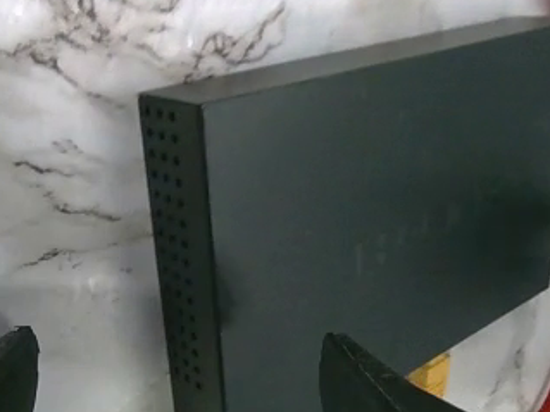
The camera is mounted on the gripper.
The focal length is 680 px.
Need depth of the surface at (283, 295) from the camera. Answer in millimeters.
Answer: 166 millimeters
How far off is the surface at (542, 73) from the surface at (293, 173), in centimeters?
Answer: 10.6 centimeters
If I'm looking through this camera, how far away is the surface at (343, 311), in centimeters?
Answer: 18.3 centimeters
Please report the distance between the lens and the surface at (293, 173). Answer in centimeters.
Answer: 15.8 centimeters
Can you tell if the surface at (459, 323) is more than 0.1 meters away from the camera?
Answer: Yes
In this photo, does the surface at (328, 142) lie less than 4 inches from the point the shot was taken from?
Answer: No
